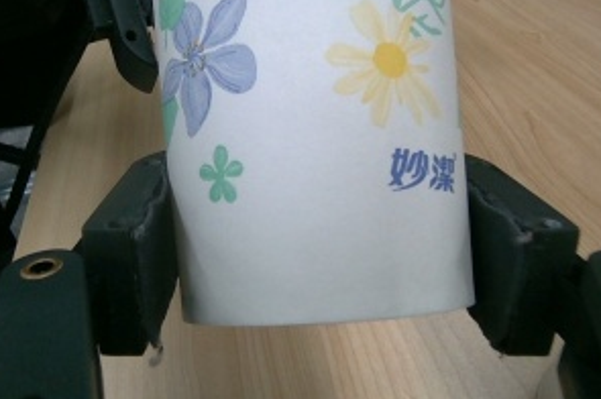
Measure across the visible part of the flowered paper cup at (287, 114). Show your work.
Actual size: about 5.2 cm
Edges: (165, 126), (458, 99)
Apparent size = sqrt((458 - 165)^2 + (126 - 99)^2) = 294 px
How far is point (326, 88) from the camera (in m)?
0.069
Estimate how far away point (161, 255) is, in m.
0.075
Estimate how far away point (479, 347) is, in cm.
19.6
